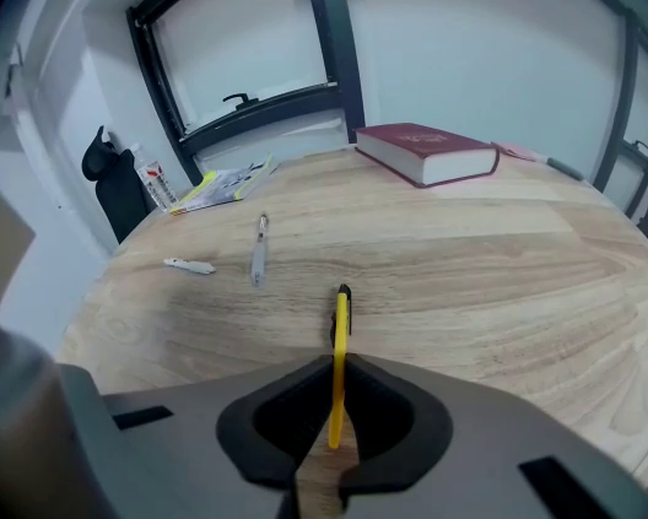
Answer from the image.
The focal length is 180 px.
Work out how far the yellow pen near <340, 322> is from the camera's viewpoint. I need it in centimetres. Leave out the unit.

11.9

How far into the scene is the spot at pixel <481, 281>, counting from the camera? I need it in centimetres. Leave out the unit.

12.0

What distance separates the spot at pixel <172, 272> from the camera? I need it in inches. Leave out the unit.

9.3

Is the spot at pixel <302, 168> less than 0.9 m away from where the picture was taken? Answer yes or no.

yes

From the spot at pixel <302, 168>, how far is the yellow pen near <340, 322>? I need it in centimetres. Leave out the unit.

38.3

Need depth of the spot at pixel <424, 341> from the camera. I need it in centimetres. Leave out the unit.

10.5

